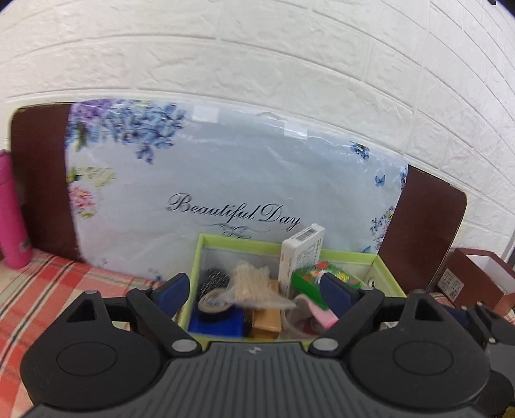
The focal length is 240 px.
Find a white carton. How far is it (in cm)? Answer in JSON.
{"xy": [302, 253], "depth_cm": 28.0}
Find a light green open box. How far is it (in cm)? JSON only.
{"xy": [238, 241], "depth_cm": 32.1}
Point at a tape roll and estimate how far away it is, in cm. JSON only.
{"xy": [212, 300], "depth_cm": 23.1}
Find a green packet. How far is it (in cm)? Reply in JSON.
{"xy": [308, 279], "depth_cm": 26.1}
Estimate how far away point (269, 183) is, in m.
0.294
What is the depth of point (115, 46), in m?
0.214
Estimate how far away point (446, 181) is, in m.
0.341
